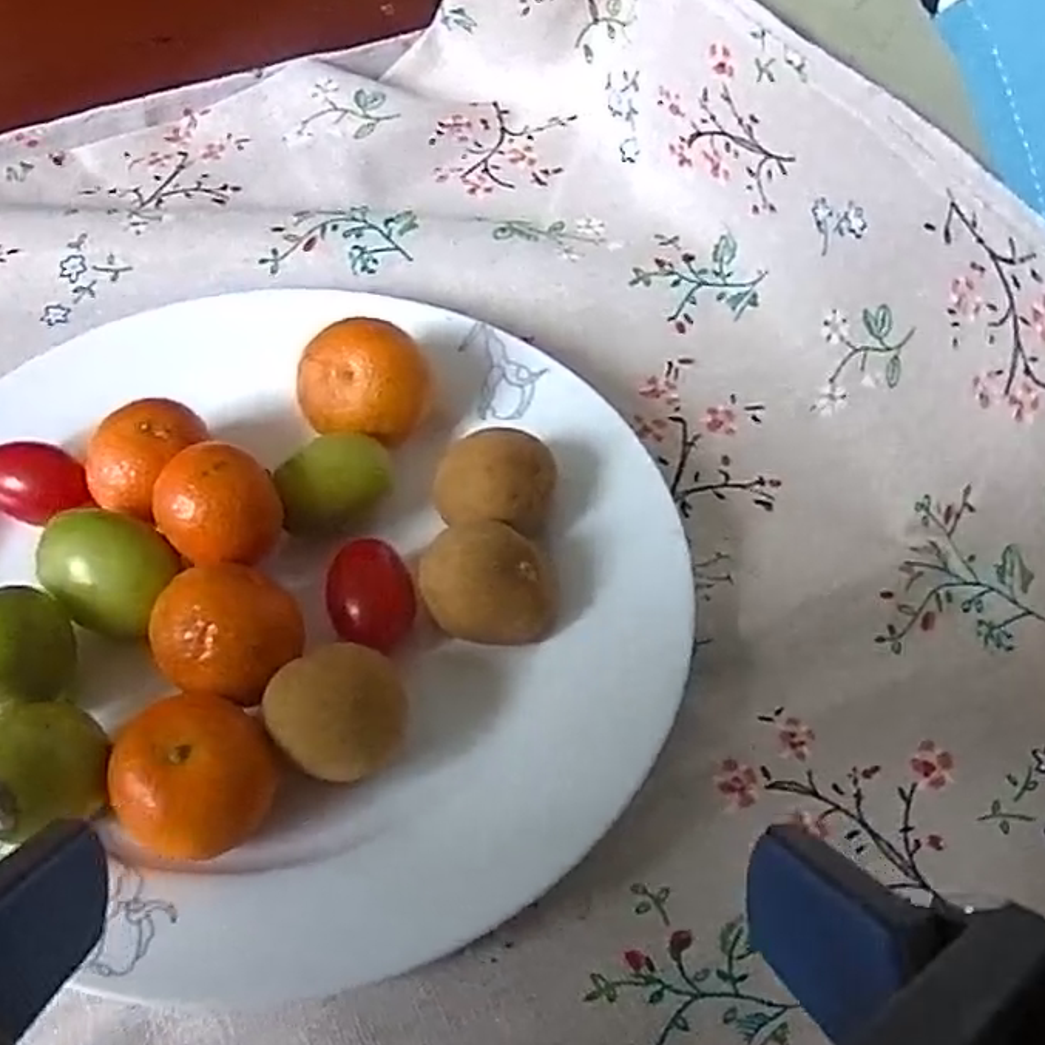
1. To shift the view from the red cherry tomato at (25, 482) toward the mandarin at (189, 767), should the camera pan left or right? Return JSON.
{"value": "right"}
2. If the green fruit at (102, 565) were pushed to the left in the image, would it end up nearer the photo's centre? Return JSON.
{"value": "no"}
